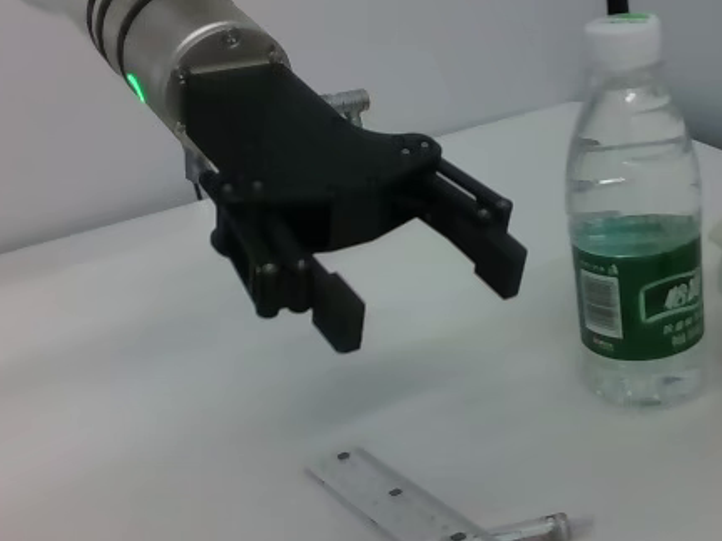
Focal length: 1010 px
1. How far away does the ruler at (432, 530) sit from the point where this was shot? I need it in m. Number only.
0.41
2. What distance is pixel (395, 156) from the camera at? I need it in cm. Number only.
38
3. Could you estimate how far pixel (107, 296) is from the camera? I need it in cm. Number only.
71
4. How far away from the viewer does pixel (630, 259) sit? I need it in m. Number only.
0.43
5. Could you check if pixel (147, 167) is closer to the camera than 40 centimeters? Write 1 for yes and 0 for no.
0
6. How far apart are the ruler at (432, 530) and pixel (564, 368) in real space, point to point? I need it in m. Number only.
0.14
